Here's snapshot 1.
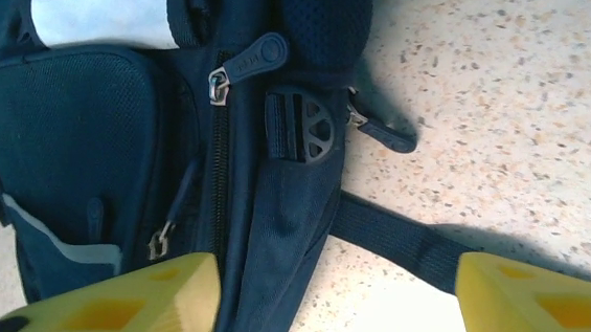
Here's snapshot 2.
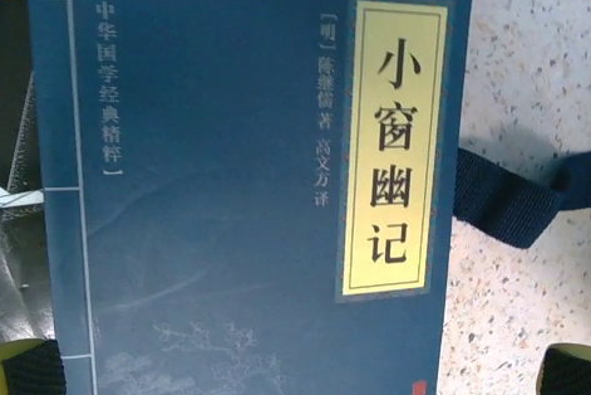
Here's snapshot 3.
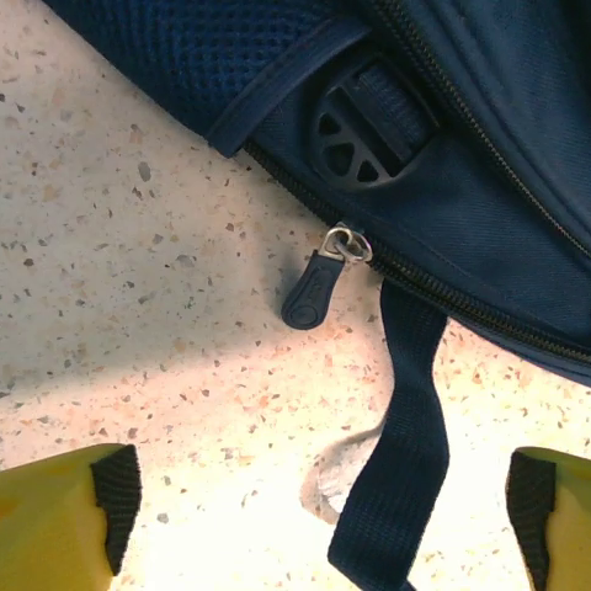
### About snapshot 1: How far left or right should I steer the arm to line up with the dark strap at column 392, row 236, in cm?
For the dark strap at column 392, row 236: 3.0 centimetres to the right.

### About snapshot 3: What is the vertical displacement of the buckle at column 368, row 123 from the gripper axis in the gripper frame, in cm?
Shift 5.7 centimetres up to line up.

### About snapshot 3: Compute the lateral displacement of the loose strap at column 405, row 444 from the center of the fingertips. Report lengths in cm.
2.7 centimetres to the right, roughly.

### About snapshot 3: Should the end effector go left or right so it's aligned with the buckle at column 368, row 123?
That's right.

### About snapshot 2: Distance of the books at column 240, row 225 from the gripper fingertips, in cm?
5.8 centimetres, roughly.

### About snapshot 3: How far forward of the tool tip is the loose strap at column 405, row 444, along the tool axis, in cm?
Looks like 4.6 centimetres.

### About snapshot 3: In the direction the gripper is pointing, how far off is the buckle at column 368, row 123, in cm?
The buckle at column 368, row 123 is 5.7 centimetres ahead.

